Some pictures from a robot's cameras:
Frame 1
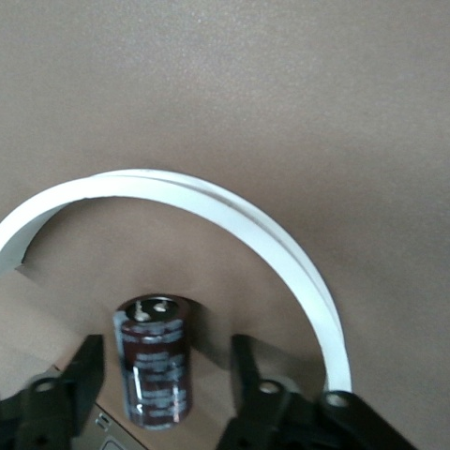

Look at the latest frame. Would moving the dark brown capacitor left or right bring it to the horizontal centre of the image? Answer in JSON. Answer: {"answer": "right"}
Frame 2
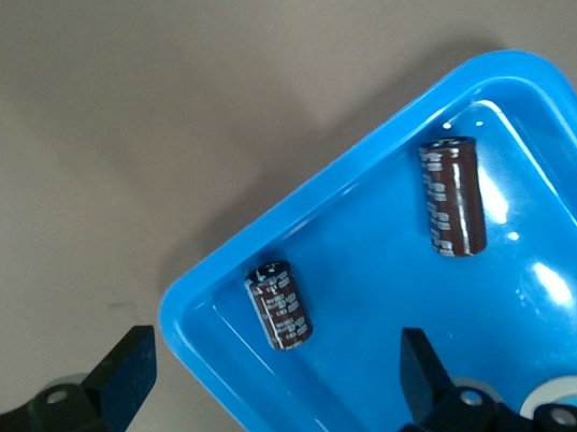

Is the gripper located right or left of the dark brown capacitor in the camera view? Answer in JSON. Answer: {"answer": "left"}
